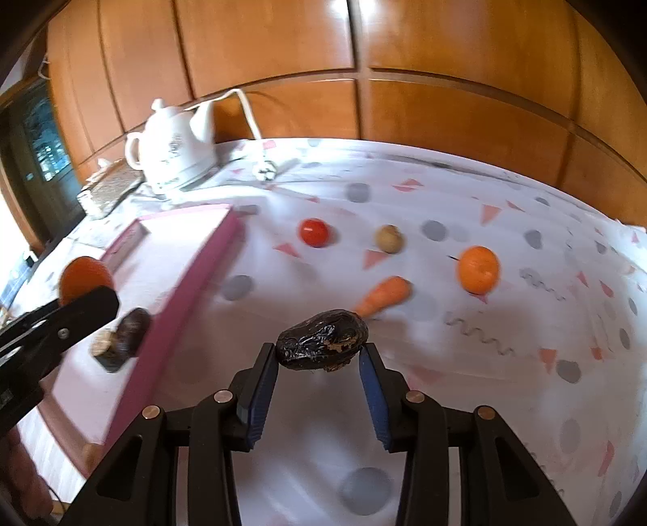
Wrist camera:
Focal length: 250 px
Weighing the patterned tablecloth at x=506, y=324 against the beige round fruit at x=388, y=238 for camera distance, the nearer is the patterned tablecloth.
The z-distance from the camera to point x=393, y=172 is 33.1cm.
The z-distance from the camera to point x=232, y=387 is 8.4cm.
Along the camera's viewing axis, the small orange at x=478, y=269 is 17.5cm out.
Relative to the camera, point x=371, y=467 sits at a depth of 11.1cm.
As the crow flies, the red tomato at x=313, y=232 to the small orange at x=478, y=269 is 15.3cm.
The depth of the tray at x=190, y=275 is 19.5cm.
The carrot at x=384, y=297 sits 18.2cm from the camera.
